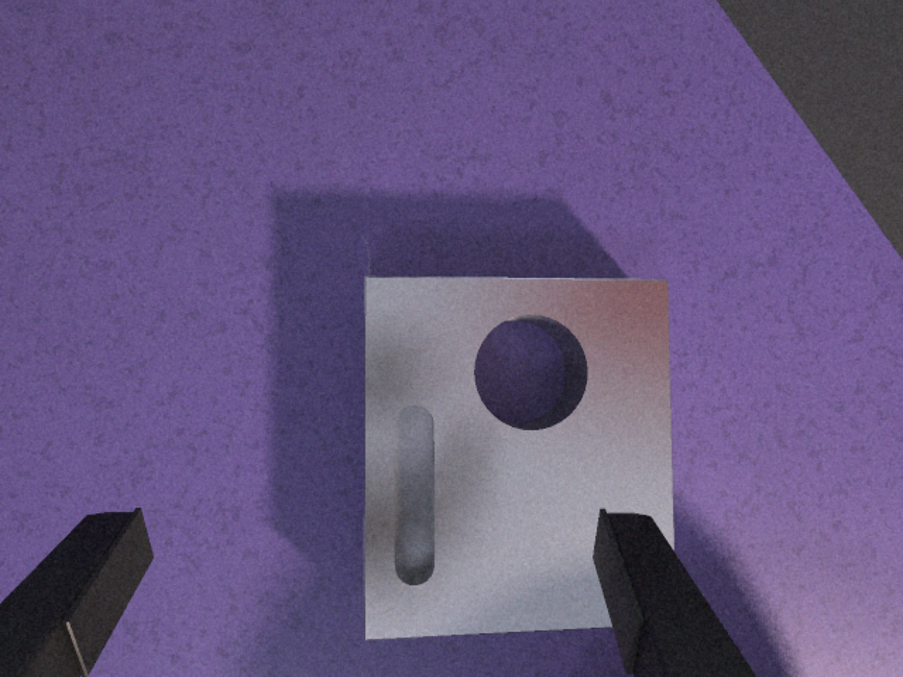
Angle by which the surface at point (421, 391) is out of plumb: 90°
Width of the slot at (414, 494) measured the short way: 1.1 cm
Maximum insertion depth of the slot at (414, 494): 0.8 cm
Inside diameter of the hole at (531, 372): 3.3 cm
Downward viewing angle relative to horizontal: 83°
